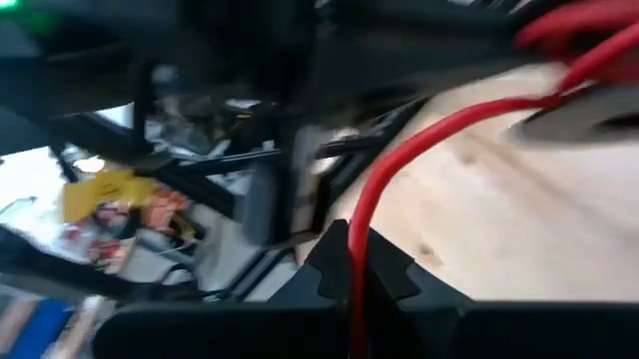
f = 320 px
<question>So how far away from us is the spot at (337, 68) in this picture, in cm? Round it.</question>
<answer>About 12 cm</answer>
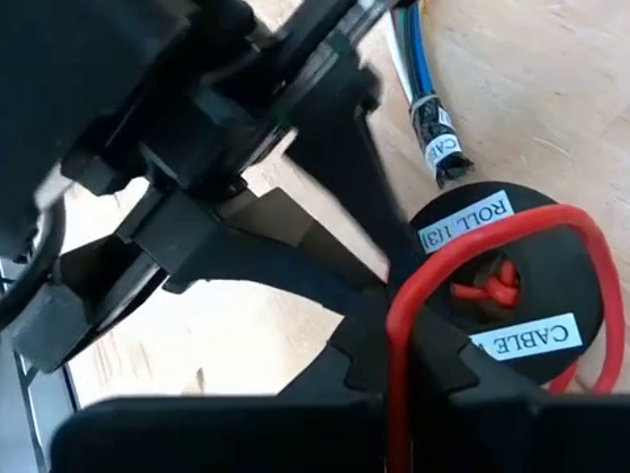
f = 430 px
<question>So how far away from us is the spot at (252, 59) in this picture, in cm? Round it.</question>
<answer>About 11 cm</answer>
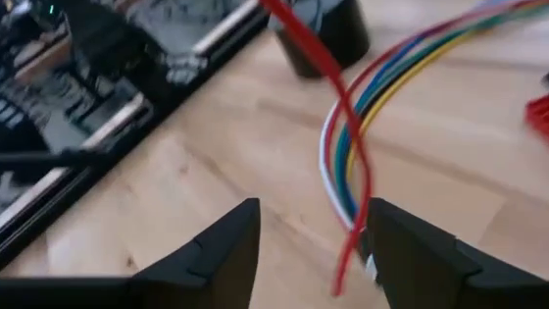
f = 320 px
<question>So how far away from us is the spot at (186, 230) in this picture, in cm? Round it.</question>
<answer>About 32 cm</answer>
